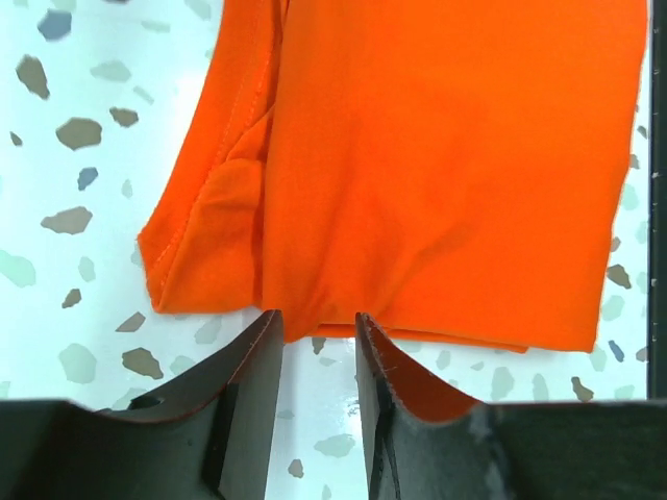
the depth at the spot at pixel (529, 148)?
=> 19.1 cm.
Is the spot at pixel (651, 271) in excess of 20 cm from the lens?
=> Yep.
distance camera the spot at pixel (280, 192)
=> 17.3 cm.
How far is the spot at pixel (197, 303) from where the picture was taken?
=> 18.5 cm.
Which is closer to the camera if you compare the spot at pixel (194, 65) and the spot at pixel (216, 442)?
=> The spot at pixel (216, 442).
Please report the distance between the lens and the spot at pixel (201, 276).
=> 18.2 cm.
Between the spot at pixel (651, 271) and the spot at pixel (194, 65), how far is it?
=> 29.2 cm.
